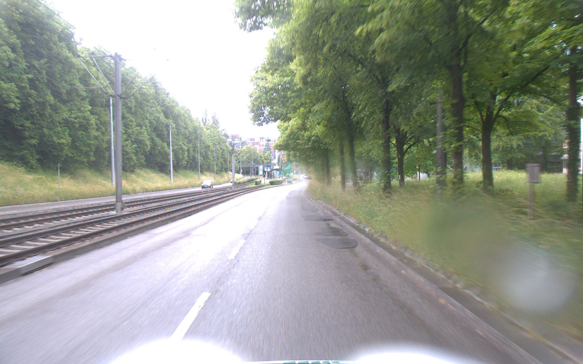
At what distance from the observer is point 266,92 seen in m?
24.2

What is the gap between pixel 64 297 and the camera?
6.51 m

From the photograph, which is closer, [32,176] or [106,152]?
[32,176]

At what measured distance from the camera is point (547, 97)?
77.1 feet

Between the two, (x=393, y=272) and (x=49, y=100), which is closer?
(x=393, y=272)

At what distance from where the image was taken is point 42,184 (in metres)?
41.0

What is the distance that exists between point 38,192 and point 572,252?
40615mm

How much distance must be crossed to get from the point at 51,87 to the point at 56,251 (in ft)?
141

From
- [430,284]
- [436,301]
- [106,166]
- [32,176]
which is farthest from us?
[106,166]

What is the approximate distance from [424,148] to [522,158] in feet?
88.7

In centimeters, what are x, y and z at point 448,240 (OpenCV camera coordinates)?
(242, 93, 779)

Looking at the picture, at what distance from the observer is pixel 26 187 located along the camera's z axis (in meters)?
37.8

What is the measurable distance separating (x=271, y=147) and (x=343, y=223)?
81.2 feet

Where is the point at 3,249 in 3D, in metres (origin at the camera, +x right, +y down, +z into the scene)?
(-6.80, 1.56, 11.41)

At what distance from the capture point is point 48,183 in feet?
137

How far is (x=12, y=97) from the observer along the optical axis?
39.2m

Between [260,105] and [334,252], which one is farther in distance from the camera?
[260,105]

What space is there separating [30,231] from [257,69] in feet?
27.9

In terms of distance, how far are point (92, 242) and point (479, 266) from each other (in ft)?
27.2

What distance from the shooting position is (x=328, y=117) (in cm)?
2306

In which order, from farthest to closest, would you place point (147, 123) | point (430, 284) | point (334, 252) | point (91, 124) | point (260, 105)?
1. point (147, 123)
2. point (91, 124)
3. point (260, 105)
4. point (334, 252)
5. point (430, 284)

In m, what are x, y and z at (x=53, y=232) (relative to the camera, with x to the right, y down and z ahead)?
(-6.93, 1.45, 14.01)

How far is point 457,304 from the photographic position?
607 cm
